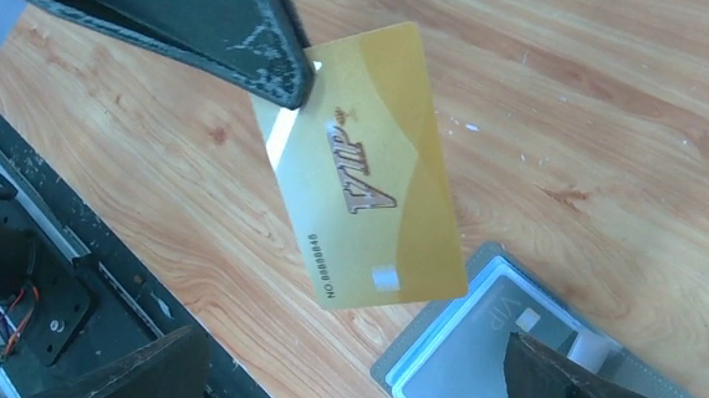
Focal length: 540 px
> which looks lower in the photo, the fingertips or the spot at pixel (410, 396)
the spot at pixel (410, 396)
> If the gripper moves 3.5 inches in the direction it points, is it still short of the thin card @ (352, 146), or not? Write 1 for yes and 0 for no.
0
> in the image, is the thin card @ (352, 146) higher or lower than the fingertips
higher
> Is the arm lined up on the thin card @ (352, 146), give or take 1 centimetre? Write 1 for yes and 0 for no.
0
